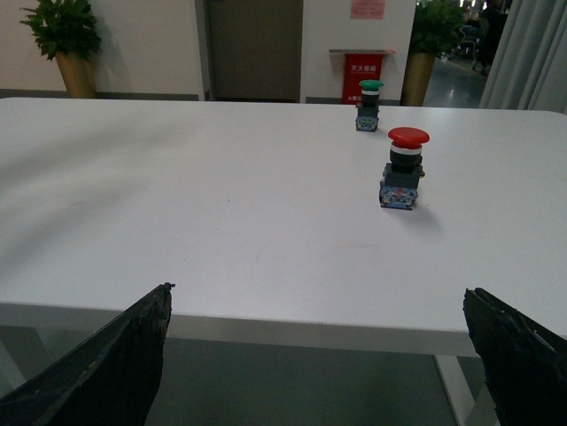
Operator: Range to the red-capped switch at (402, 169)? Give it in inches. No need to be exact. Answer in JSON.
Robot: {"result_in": 14}
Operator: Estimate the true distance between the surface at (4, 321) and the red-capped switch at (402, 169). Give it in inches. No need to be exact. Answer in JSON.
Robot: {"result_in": 14}
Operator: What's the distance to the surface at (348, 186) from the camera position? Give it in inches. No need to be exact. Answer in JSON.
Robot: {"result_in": 16}
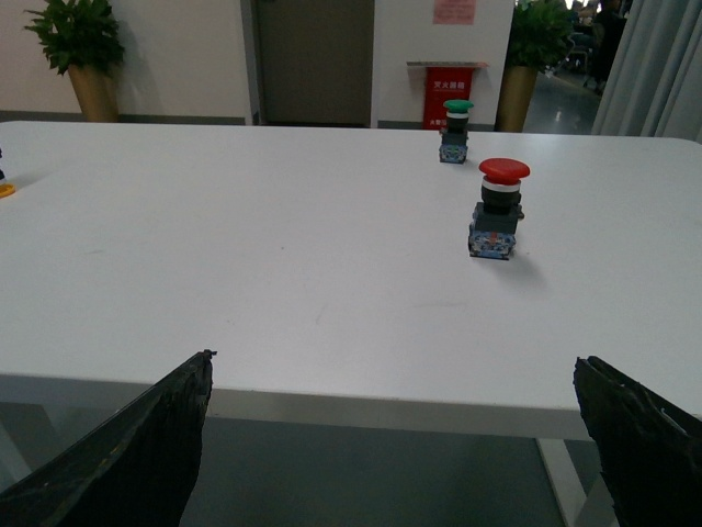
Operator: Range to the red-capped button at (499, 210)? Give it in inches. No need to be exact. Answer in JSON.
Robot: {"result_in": 14}
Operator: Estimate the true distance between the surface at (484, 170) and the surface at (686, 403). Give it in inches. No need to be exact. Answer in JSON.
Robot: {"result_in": 8}
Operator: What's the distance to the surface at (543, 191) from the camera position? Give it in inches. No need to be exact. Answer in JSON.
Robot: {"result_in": 20}
